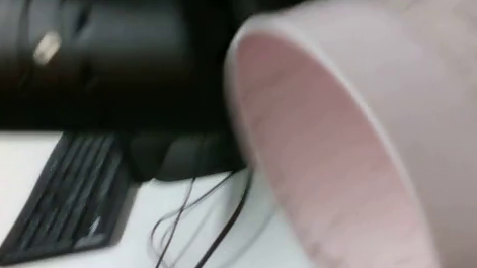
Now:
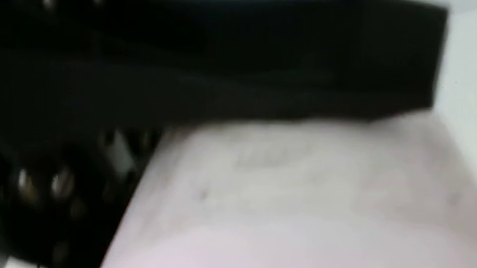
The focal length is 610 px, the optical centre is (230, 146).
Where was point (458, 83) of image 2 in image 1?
out of view
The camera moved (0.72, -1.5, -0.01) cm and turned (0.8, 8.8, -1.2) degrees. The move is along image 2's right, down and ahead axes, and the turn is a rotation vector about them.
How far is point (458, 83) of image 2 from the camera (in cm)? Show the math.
Same point in image 1: out of view, so can't triangulate
Depth by eye ≈ 71.8 cm
